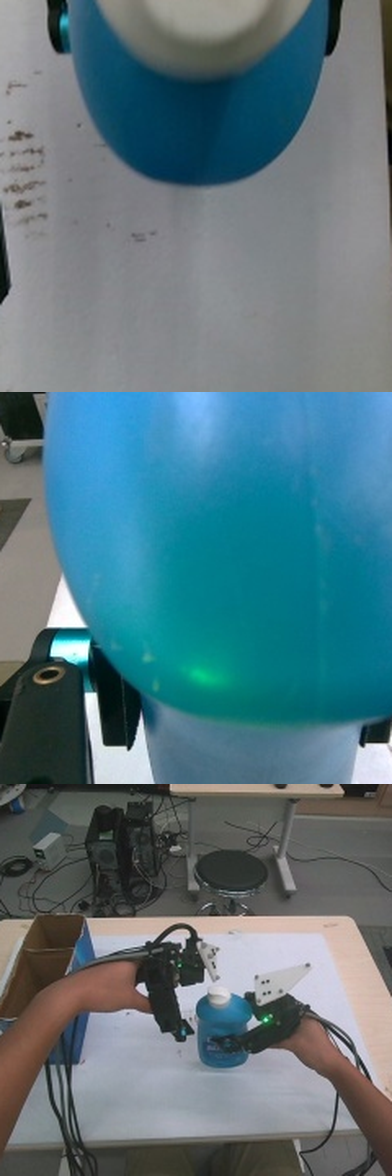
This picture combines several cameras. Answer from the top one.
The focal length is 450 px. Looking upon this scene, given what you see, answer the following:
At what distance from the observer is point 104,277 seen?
0.293 metres

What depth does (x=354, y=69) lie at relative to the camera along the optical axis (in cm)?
29.6

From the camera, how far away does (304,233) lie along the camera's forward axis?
29.6 cm

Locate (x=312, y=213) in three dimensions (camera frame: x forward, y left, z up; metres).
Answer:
(0.296, -0.075, -0.011)

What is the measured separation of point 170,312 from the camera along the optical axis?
0.965 ft

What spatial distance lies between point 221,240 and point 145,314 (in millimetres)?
70

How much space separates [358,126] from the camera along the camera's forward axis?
296 millimetres

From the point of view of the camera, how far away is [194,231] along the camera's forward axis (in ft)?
0.965

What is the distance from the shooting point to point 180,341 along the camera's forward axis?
29.5cm

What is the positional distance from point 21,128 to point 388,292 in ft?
0.861

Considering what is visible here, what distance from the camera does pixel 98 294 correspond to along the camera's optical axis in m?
0.293

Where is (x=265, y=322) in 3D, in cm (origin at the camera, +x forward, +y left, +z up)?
(29.6, -4.4, -8.3)

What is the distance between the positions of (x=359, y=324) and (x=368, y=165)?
10.3cm

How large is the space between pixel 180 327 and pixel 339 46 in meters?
0.209

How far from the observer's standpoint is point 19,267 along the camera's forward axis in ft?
0.955

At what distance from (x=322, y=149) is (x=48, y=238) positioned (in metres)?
0.189

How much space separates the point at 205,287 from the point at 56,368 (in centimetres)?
11.3

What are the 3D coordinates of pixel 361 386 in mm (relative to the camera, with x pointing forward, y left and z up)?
(297, -107, -124)
